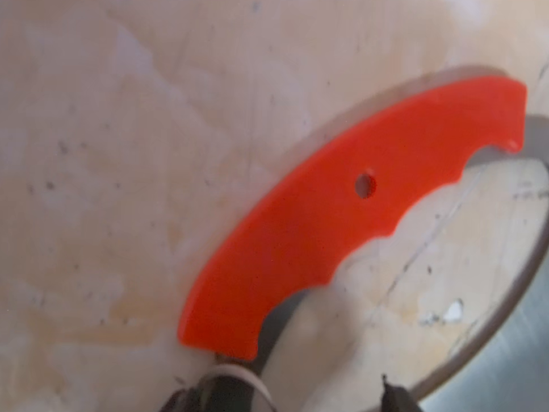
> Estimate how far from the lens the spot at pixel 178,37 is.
Measured from the camera, the spot at pixel 178,37 is 9.6 centimetres away.
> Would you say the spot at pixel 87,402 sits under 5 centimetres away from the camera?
no
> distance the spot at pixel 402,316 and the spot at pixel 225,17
The vector from the spot at pixel 402,316 to the spot at pixel 225,17 has a length of 9.3 centimetres.
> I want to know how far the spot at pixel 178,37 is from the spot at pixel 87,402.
The actual distance between the spot at pixel 178,37 and the spot at pixel 87,402 is close to 8.7 centimetres.
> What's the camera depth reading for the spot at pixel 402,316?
Seen from the camera, the spot at pixel 402,316 lies at a depth of 11.4 centimetres.
